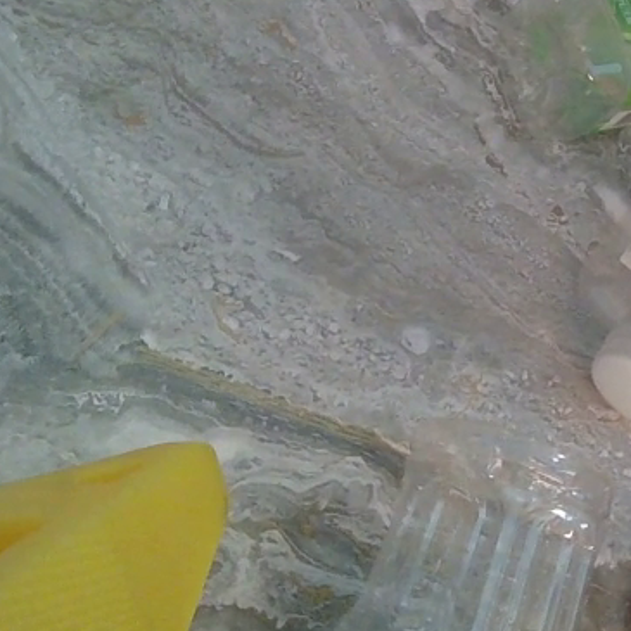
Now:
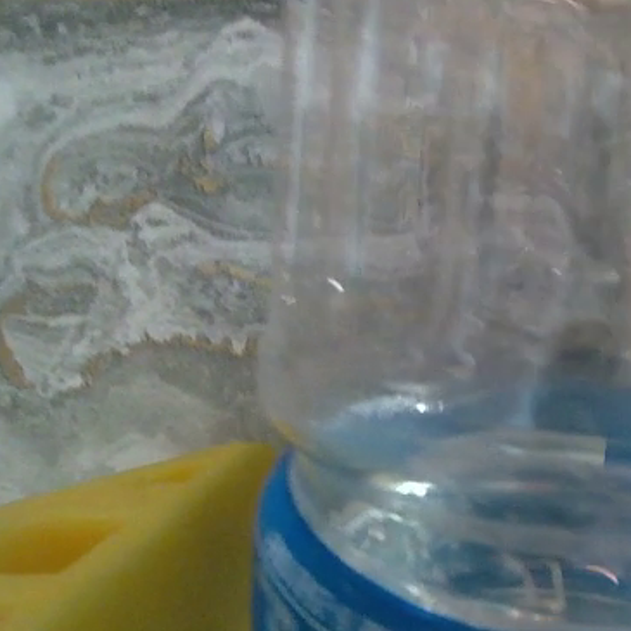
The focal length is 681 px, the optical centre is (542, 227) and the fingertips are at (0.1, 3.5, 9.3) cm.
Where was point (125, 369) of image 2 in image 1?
[212, 619]
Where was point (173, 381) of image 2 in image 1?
out of view
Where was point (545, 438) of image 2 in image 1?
out of view
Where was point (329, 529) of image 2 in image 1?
out of view
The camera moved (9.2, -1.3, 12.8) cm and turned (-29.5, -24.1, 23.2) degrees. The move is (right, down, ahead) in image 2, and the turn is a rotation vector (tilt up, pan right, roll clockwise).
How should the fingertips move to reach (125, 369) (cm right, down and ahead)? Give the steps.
Same point in image 1: (212, 619)
Lens distortion: small
Without the rotation = (212, 619) rotated by (29.5, 24.1, -23.2) degrees = (621, 249)
Shift in x = 621 - 125 = 496 px
Pixels from centre = 621 - 542 = 79 px
Depth = (focal length · move right - pixels from centre · move ahead) / shift = (681 · 9.2 - 79 · 12.8) / 496 = (6265.2 - 1011.2) / 496 = 5254 / 496 = 10.6 cm
Right of the camera = (x - centre x) · depth / focal length = (125 - 542) · 10.6 / 681 = -6.5 cm
Down from the camera = (y - centre y) · depth / focal length = (369 - 227) · 10.6 / 681 = 2.2 cm
Offset = (right, down, depth) - fingertips = (-6.5, 2.2, 10.6) - (0.1, 3.5, 9.3) = (-6.6, -1.3, 1.3) cm
Would the fingertips close on that exact spot? no
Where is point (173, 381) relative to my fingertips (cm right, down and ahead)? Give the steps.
Same point in image 1: out of view, so can't triangulate
Depth by eye ≈ 10.6 cm
Right of the camera = (x - centre x) · depth / focal length = (173 - 542) · 10.6 / 681 = -5.7 cm
Down from the camera = (y - centre y) · depth / focal length = (381 - 227) · 10.6 / 681 = 2.4 cm
Offset = (right, down, depth) - fingertips = (-5.7, 2.4, 10.6) - (0.1, 3.5, 9.3) = (-5.8, -1.1, 1.3) cm
Would the fingertips close on that exact spot? no
